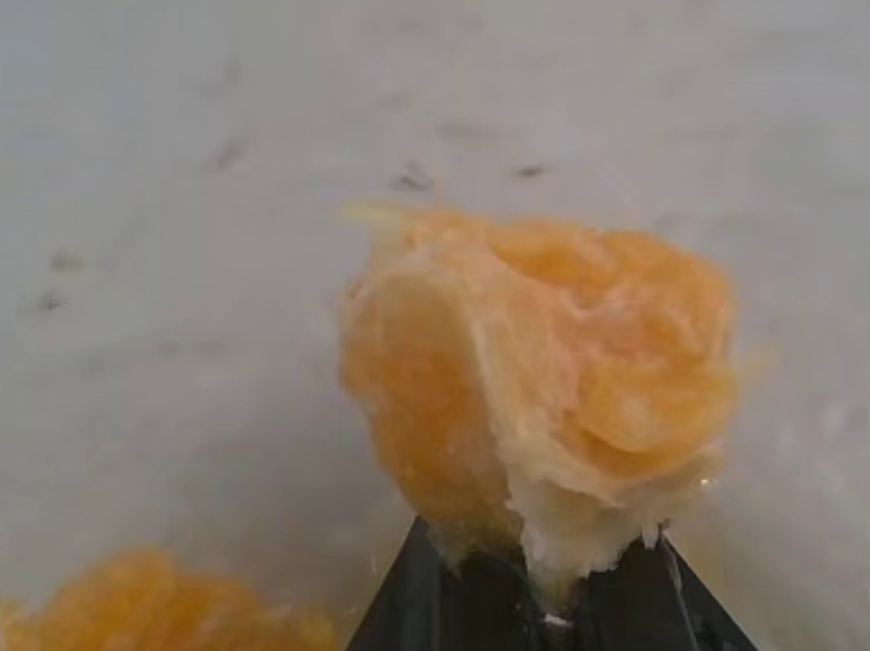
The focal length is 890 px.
Q1. Tell me the distance from the viewpoint to the orange segments. [mm] A rough figure will do. Say it as you would aloud.
A1. seventy-four millimetres

Q2. Can I get the width of the orange segments? [mm] A rough figure will do. Say it as you would aloud.
A2. thirty-four millimetres

